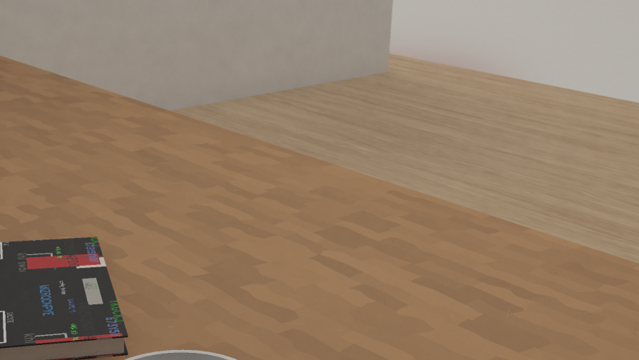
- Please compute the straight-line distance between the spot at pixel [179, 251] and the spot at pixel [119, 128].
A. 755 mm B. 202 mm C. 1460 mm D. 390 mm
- D. 390 mm
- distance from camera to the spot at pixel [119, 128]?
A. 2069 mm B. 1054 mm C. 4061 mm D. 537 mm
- B. 1054 mm
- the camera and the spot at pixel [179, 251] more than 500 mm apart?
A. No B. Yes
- B. Yes
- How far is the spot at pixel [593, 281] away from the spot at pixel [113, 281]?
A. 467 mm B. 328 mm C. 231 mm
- B. 328 mm
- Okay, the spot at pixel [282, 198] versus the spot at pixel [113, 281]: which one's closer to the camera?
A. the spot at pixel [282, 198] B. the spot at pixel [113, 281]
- B. the spot at pixel [113, 281]
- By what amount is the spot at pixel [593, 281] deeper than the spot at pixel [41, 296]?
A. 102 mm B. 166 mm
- A. 102 mm
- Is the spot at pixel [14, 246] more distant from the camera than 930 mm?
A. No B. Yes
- A. No
